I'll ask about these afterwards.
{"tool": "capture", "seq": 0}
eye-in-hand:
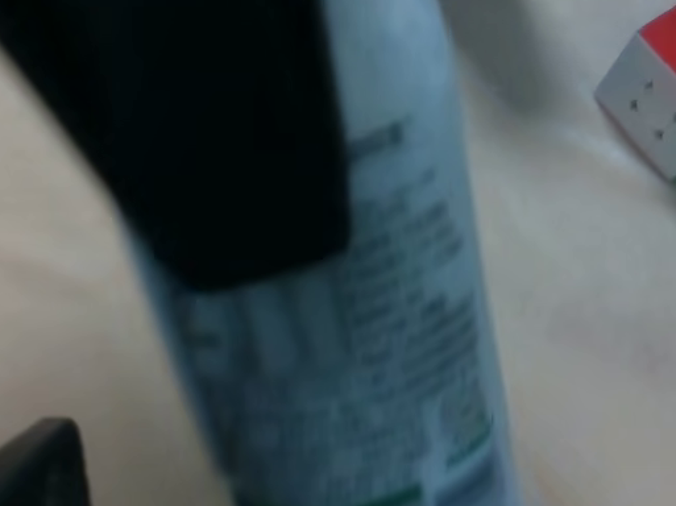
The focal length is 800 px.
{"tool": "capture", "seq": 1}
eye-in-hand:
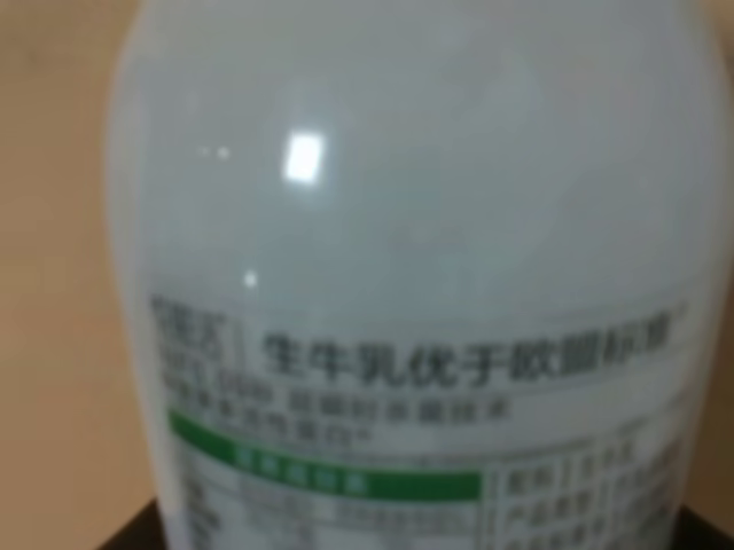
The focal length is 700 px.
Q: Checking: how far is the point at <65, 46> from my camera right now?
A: roughly 192 millimetres
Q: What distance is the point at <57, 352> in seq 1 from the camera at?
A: roughly 199 millimetres
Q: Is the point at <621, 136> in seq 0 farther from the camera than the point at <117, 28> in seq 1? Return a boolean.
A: true
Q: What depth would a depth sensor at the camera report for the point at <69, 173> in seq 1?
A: roughly 195 millimetres
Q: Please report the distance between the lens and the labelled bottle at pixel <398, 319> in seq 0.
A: roughly 104 millimetres
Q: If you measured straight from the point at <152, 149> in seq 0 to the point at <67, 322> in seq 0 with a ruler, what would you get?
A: roughly 292 millimetres
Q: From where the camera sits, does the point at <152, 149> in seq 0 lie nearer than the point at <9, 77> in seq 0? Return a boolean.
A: true
